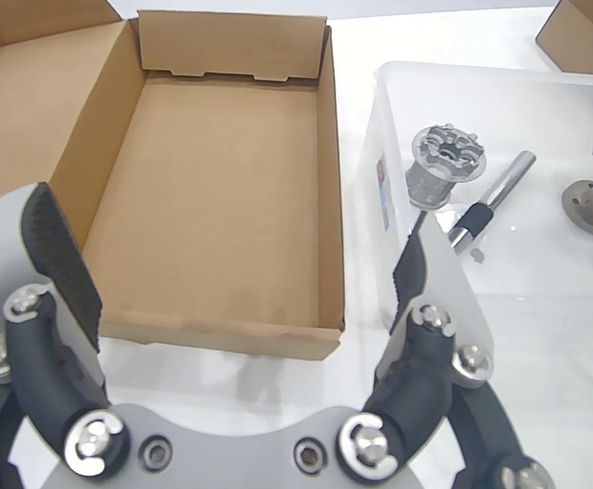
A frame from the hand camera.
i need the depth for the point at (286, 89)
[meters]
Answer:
Estimated at 0.404 m.
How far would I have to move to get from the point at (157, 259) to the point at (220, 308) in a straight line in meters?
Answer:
Straight line: 0.068 m.
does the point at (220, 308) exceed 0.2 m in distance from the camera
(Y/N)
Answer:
Y
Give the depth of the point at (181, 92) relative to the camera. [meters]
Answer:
It's about 0.386 m away.
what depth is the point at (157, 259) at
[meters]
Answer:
0.304 m, roughly.
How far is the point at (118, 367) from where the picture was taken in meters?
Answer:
Approximately 0.262 m.
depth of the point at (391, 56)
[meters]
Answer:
0.453 m or so.
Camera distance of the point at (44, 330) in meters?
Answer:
0.075 m, roughly.
